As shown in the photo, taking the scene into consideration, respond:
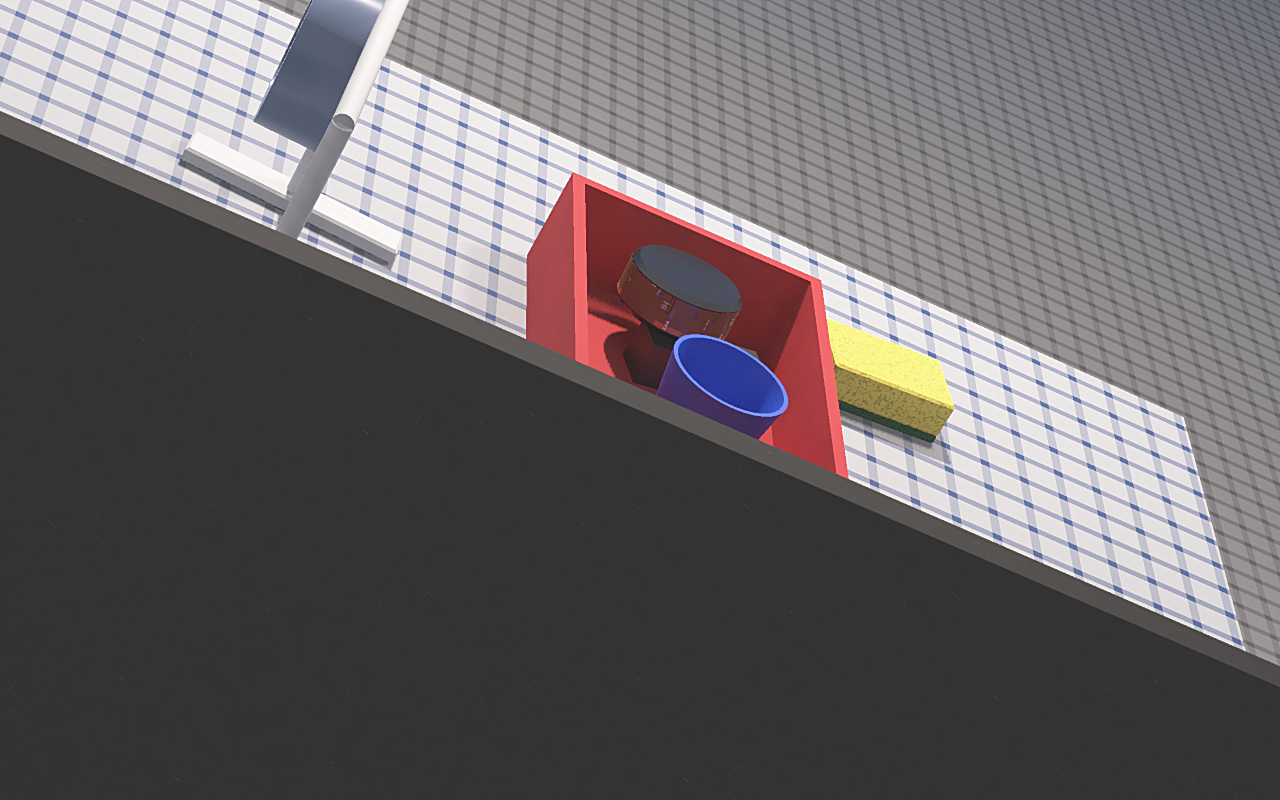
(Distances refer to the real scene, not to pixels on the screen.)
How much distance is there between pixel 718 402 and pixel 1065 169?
3249mm

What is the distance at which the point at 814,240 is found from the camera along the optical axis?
475.7 cm

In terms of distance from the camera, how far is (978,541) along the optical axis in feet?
5.39

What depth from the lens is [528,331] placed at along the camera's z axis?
2375mm

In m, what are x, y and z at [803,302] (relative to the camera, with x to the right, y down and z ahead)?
(0.117, -0.070, 2.477)

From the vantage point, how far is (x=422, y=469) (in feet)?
5.27

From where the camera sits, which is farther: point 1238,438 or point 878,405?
point 1238,438

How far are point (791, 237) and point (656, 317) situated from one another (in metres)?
2.36

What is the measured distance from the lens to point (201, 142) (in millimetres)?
2353

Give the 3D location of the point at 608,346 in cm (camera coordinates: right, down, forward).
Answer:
(-2.2, -3.7, 241.5)

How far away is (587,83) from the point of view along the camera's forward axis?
4.82m

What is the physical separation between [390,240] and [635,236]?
0.19 metres

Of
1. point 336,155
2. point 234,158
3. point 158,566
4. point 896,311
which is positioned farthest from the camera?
point 896,311

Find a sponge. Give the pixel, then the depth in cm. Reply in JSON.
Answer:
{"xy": [888, 383], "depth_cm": 250.5}

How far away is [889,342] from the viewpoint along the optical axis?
255.9cm

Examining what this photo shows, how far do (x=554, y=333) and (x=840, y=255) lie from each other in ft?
8.15

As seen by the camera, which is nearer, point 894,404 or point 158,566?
point 158,566

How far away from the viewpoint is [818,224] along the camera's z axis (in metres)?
4.81
